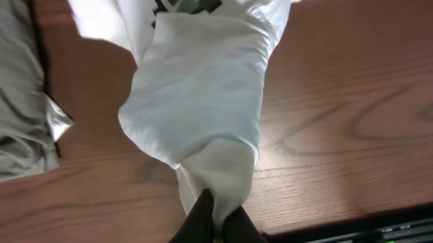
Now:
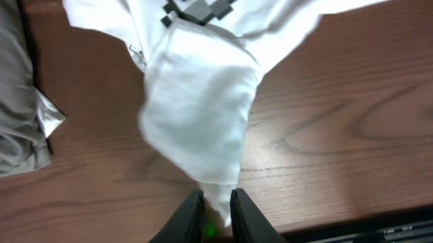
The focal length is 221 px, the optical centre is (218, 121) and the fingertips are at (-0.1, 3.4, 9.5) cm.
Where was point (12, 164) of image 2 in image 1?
[23, 166]
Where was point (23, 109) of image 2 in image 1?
[34, 113]
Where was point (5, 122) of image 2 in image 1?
[18, 126]
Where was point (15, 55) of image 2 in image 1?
[28, 62]
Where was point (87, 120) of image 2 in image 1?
[94, 124]
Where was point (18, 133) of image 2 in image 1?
[29, 136]
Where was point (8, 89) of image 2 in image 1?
[21, 95]
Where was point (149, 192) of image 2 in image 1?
[153, 194]
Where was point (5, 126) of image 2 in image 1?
[17, 130]
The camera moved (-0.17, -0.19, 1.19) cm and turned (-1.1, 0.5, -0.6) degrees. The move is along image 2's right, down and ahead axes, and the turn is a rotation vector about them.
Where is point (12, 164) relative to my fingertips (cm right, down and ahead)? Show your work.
In image 1: (23, 166)
Lens distortion: small
With the camera's turn undone = (23, 166) rotated by (1.1, -0.5, 0.6) degrees = (20, 160)
Parallax in x = 20 - 12 = 8 px, too small to triangulate
Depth by eye: about 23.8 cm
Right of the camera: about -22.5 cm
Down from the camera: about 4.7 cm
From the fingertips = (right, down, depth) - fingertips = (-22.5, 4.7, 23.8) - (-0.1, 3.4, 9.5) = (-22.4, 1.3, 14.3) cm
Between the fingers? no
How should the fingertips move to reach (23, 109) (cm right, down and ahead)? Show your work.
In image 1: (34, 113)
Lens distortion: small
With the camera's turn undone = (34, 113) rotated by (1.1, -0.5, 0.6) degrees = (31, 107)
Parallax in x = 31 - 23 = 8 px, too small to triangulate
Depth by eye: about 23.6 cm
Right of the camera: about -21.2 cm
Down from the camera: about -1.4 cm
From the fingertips = (right, down, depth) - fingertips = (-21.2, -1.4, 23.6) - (-0.1, 3.4, 9.5) = (-21.1, -4.8, 14.1) cm
Between the fingers? no
